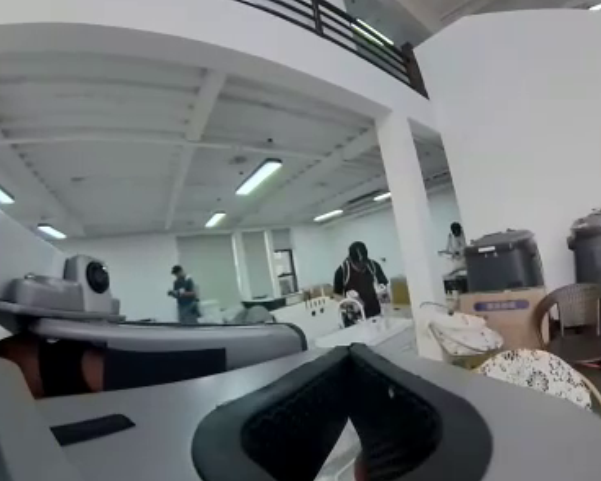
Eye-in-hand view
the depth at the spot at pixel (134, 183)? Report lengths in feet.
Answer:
10.1
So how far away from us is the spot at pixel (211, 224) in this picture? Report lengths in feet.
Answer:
16.4
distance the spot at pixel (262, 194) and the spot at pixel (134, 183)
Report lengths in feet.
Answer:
6.8
